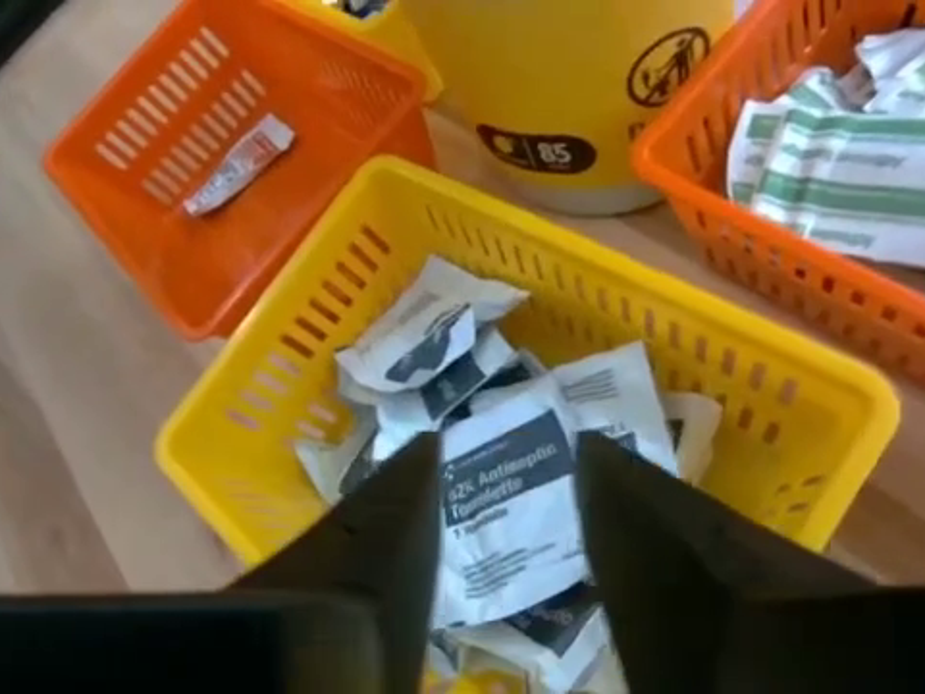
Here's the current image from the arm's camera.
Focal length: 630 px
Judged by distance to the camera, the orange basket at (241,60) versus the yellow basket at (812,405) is farther.
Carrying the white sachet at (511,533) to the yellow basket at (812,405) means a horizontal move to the right in the frame.
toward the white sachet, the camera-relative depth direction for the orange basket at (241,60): closer
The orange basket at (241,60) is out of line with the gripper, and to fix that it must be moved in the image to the right.
